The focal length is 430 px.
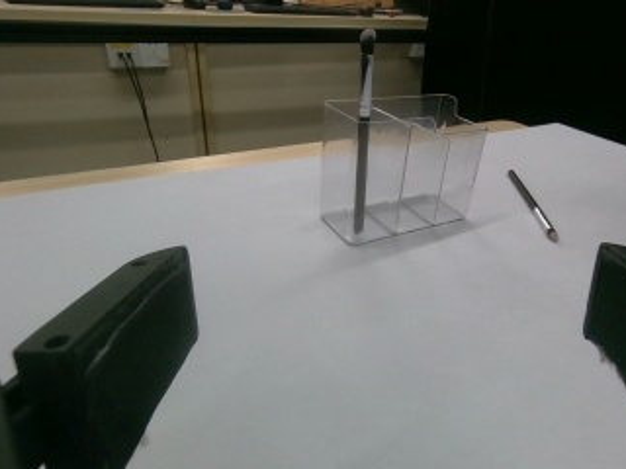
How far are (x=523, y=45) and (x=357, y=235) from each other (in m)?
1.313

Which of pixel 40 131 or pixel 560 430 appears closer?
pixel 560 430

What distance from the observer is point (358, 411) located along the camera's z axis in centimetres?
20.9

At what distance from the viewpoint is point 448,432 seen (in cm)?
19.8

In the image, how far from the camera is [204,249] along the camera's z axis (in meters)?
0.332

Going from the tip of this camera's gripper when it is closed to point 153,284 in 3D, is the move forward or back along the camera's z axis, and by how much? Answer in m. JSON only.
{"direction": "back", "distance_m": 0.035}

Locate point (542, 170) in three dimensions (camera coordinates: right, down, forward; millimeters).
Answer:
(282, -78, 496)

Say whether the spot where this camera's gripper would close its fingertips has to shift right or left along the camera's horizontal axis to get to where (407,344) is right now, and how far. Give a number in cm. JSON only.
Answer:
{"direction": "right", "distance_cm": 3.7}

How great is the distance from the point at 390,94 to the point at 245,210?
164.3 centimetres

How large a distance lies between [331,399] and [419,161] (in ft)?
0.626

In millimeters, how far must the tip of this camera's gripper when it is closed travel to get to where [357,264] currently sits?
206

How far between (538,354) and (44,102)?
1445mm

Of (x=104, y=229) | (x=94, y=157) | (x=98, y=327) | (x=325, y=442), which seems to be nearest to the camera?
(x=98, y=327)

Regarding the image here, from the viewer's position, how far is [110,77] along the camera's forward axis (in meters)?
1.324

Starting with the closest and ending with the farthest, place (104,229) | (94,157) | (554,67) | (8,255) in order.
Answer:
(8,255)
(104,229)
(554,67)
(94,157)

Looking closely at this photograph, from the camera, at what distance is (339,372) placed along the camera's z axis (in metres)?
0.230

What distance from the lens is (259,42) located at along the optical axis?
3.683 ft

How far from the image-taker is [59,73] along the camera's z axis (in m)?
1.262

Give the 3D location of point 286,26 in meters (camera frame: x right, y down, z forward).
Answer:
(-0.071, -0.575, 1.178)

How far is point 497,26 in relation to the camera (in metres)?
1.388

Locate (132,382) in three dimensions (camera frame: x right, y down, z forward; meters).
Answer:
(-0.029, 0.023, 0.070)

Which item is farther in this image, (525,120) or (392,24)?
(392,24)

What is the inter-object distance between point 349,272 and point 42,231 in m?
0.244

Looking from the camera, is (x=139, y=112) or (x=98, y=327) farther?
(x=139, y=112)

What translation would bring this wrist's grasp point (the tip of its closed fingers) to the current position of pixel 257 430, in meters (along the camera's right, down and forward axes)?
(-0.045, 0.084, 0.088)

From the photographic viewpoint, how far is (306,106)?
5.574ft

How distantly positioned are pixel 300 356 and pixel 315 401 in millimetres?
31
